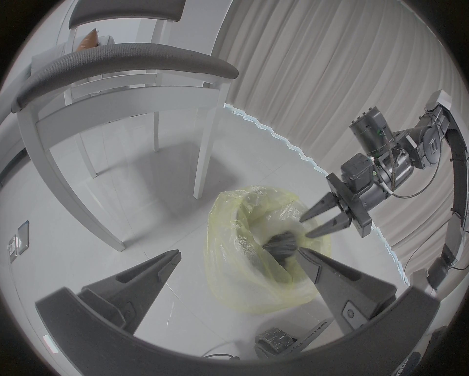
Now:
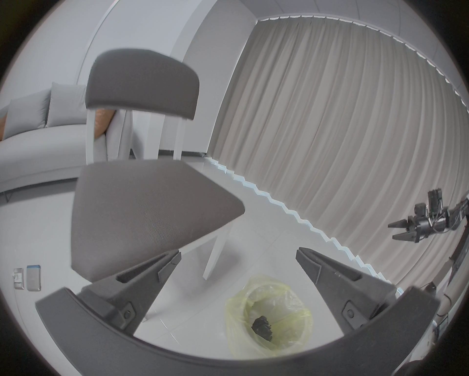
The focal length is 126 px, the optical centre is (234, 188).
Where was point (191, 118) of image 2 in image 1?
[177, 20]
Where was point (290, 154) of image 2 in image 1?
[296, 85]
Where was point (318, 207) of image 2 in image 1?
[324, 145]
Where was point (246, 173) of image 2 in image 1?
[247, 107]
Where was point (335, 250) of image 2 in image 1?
hidden
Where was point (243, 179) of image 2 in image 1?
[244, 113]
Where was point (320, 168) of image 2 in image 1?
[329, 103]
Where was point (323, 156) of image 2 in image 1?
[334, 90]
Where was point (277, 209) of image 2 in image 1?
[279, 143]
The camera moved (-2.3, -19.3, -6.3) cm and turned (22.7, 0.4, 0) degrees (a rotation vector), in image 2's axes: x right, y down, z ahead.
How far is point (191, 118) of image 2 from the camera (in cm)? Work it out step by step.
Same point in image 1: (177, 20)
Lens distortion: too large to triangulate
Estimated depth ≈ 44.9 cm
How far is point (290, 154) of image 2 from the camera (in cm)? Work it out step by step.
Same point in image 1: (296, 85)
Lens distortion: too large to triangulate
Estimated depth ≈ 137.8 cm
